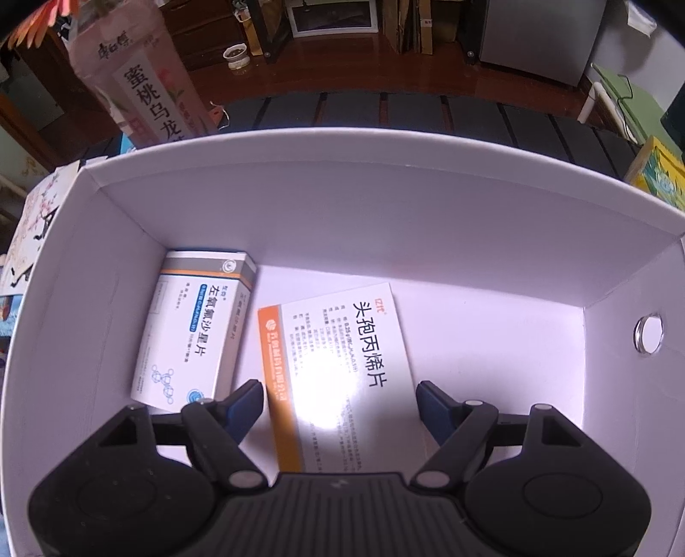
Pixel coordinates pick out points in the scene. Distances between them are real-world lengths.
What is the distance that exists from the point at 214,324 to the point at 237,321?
0.048ft

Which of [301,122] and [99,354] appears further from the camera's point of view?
[301,122]

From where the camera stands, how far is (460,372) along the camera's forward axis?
0.553 ft

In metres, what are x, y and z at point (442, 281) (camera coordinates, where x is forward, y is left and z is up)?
(0.177, -0.059, 0.017)

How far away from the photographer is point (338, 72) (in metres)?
1.06

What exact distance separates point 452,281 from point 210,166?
139mm

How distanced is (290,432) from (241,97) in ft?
4.56

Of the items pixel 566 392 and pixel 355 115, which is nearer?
pixel 566 392

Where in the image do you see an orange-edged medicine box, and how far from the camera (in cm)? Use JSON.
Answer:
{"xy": [338, 369], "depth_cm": 15.9}

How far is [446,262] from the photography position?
0.15 meters

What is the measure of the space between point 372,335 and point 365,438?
0.05 metres

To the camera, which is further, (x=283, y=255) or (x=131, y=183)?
(x=283, y=255)

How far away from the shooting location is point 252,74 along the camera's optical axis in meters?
1.13

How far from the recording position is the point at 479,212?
11.1 centimetres

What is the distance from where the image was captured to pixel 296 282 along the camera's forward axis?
0.639 ft

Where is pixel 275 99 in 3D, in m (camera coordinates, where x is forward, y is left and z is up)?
(0.268, 0.066, 0.217)

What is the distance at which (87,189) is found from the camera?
114mm

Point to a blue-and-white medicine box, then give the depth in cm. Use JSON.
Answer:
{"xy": [193, 330], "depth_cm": 17.1}

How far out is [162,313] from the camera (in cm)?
17.8
